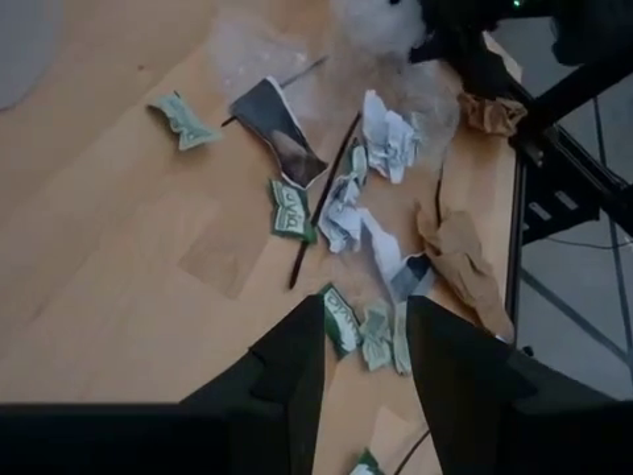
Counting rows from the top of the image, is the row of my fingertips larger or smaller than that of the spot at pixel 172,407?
Smaller
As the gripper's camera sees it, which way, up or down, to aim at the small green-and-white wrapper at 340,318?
down
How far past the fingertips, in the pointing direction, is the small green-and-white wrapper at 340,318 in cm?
17.1
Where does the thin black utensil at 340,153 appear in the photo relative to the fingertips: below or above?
Above
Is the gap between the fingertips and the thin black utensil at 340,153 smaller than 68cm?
Yep
